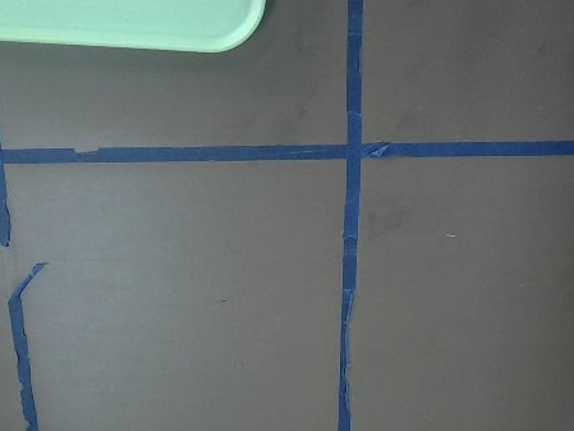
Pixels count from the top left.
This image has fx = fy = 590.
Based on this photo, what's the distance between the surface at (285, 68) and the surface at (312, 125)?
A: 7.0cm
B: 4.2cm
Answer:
B
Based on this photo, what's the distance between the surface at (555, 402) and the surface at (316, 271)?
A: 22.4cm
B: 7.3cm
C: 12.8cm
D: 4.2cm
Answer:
A
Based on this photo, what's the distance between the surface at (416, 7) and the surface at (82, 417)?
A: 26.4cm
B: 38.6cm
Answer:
B
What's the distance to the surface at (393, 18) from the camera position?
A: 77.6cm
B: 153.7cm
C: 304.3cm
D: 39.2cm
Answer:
D
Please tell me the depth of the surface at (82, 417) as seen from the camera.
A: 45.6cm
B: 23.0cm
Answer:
A
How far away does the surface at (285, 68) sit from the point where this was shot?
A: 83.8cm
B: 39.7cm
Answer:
B
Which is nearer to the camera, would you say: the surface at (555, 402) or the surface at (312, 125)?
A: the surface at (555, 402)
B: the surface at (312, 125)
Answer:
B
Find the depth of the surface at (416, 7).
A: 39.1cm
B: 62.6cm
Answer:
A
